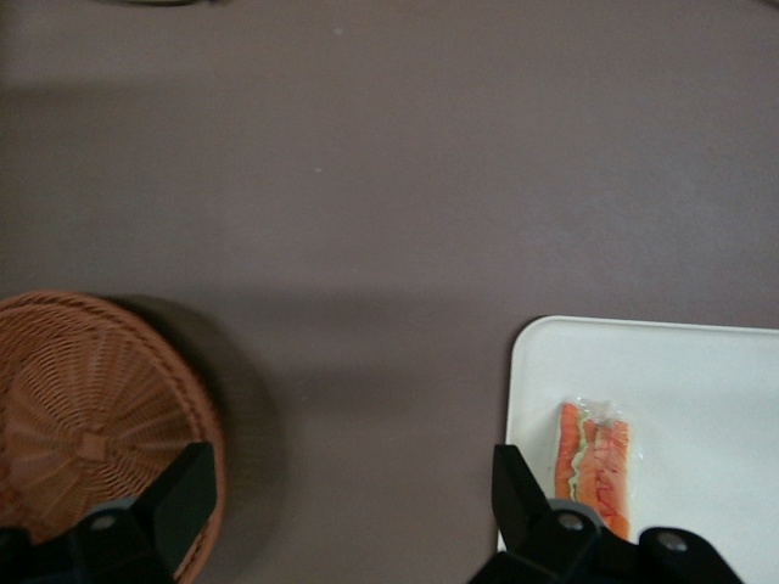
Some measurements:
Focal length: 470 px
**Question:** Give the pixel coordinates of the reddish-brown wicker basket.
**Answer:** x=85, y=415

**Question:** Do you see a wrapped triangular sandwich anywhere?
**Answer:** yes

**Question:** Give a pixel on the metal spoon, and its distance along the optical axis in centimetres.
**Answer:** not in this picture

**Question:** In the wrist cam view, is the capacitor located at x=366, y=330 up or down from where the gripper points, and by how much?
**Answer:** not in frame

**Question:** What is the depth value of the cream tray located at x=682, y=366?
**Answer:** 36.0 centimeters

